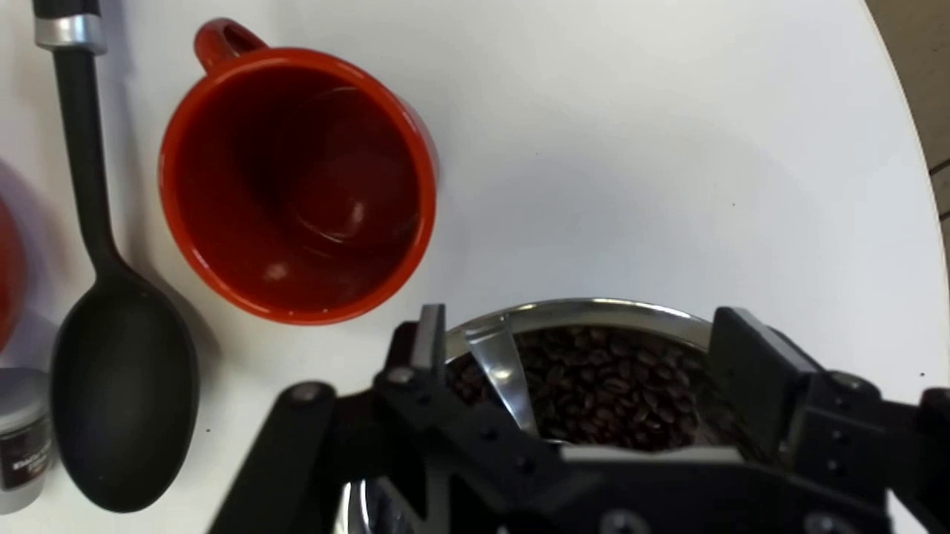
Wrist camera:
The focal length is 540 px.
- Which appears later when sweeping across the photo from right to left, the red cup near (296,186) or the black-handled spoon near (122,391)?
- the black-handled spoon
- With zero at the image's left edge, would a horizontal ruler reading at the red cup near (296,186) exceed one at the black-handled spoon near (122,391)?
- yes
